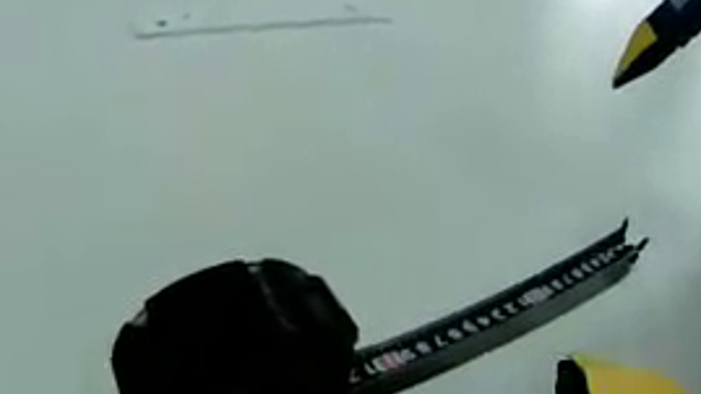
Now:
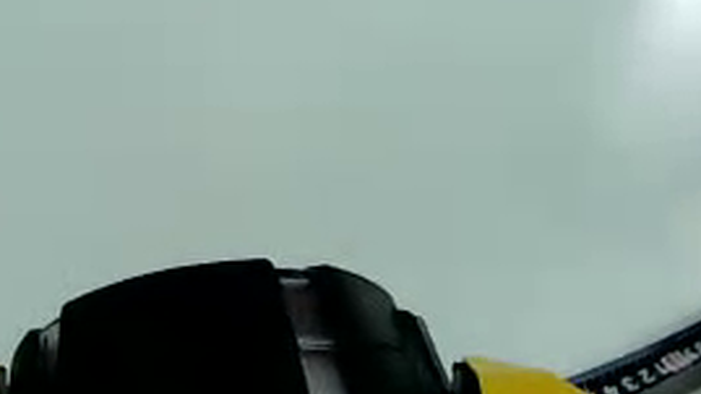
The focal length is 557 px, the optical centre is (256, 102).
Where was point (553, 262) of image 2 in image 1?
[448, 255]
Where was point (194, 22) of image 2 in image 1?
[150, 115]
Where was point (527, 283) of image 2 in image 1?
[428, 272]
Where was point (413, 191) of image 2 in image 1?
[336, 221]
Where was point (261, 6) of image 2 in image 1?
[200, 93]
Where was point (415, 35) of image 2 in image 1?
[325, 97]
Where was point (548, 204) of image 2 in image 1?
[441, 214]
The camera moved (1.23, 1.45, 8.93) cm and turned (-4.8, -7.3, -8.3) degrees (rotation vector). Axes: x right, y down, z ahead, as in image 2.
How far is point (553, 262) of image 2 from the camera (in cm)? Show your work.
In image 1: (448, 255)
Lens distortion: too large to triangulate
Estimated depth ≈ 20.1 cm
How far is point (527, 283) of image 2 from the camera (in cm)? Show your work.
In image 1: (428, 272)
Lens distortion: too large to triangulate
Estimated depth ≈ 19.1 cm
